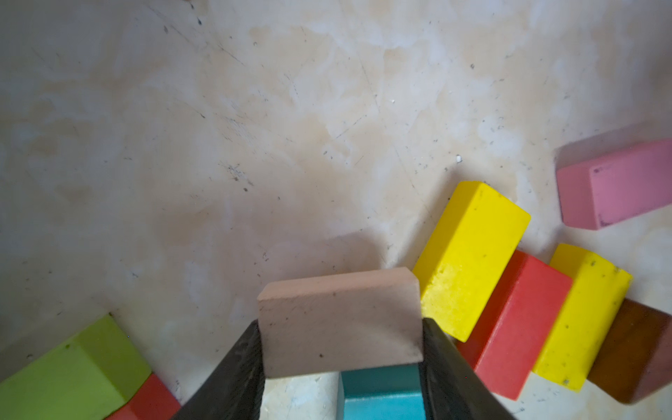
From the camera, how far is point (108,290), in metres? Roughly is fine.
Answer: 0.09
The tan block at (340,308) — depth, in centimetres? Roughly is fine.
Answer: 8
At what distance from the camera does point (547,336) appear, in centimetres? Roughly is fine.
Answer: 11
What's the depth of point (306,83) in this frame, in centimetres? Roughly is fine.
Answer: 10
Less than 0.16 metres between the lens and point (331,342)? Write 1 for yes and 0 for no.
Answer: 1
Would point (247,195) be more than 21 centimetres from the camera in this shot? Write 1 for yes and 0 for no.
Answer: 0
